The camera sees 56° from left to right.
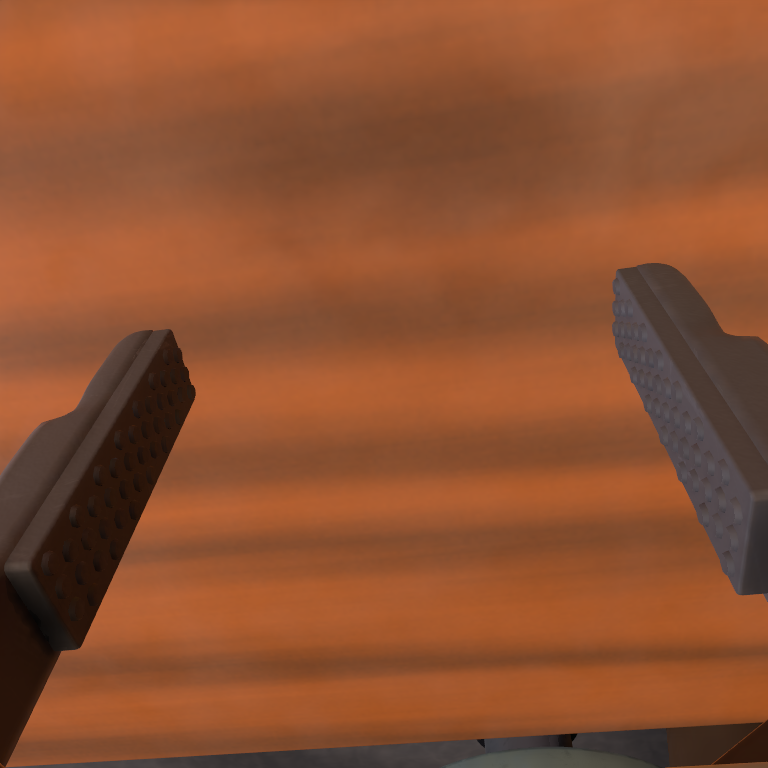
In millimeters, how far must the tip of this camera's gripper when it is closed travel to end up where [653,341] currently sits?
48

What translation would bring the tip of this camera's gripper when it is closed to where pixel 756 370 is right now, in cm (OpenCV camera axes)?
(4.6, 0.7, -4.2)

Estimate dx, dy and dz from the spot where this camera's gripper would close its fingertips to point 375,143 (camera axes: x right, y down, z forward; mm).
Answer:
(-4, -50, 41)

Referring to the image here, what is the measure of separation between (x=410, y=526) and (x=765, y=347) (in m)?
0.16

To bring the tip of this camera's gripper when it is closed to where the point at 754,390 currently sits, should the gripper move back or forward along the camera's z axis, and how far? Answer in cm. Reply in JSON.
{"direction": "back", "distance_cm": 4.6}

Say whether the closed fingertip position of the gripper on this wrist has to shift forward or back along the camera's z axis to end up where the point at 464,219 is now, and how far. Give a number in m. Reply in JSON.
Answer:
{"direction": "forward", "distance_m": 0.050}

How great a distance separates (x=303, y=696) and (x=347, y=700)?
18 millimetres

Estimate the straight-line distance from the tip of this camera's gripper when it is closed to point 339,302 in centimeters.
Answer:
6.7

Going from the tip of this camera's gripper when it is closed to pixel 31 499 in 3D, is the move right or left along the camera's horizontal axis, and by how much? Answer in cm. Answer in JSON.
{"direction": "left", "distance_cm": 4.8}

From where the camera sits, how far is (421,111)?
17.1cm

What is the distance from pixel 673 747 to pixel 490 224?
133.1 cm

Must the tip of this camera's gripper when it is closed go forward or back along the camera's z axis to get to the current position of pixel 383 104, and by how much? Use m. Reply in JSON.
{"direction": "forward", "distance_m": 0.036}

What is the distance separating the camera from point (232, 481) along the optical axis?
9.25 inches

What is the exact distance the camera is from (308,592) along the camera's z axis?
0.26m

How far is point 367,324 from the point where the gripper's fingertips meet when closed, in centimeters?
6.8

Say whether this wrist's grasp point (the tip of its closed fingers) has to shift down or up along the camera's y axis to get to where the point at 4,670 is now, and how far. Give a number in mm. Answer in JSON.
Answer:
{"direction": "down", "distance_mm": 42}

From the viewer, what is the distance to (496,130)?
0.17 meters

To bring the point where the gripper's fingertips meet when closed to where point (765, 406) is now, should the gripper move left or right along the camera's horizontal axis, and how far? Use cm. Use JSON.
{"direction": "right", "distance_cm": 4.4}

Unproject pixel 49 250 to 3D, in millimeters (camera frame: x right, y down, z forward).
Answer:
(-90, -36, 193)

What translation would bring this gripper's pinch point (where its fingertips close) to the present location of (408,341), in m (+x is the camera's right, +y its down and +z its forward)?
(0.005, -0.003, 0.070)
